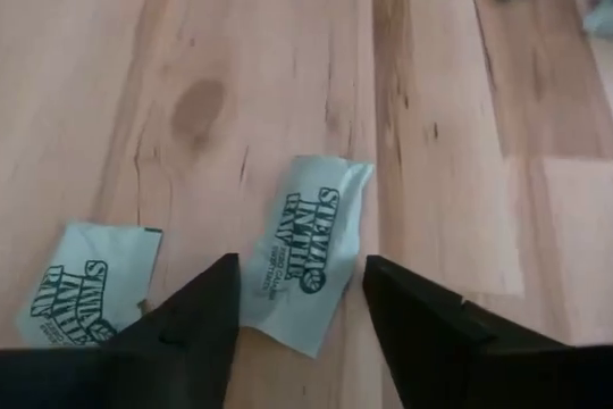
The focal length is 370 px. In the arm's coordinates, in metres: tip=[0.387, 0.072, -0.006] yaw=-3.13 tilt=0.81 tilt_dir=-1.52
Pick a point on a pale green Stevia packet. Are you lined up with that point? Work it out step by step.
Pale green Stevia packet: pixel (301, 265)
Spot straight below the gripper: (307, 273)
Gap right in the picture ≈ -0.002 m
Gap up in the picture ≈ 0.002 m
Picture right, in the arm's axes = (cos(yaw), sin(yaw)) = (cos(-3.13), sin(-3.13)) = (-1.000, -0.012)
Picture up, in the arm's axes = (-sin(yaw), cos(yaw)) = (0.012, -1.000)
Move = gap right * picture right + gap up * picture up = -0.002 * (-1.000, -0.012) + 0.002 * (0.012, -1.000) = (0.002, -0.002) m
Target = tip + move = (0.387, 0.072) + (0.002, -0.002) = (0.389, 0.070) m
Distance to move = sqrt(0.002^2 + (-0.002)^2) = 0.003 m
Lined up (within 0.02 m)? 0.003 < 0.02, so yes
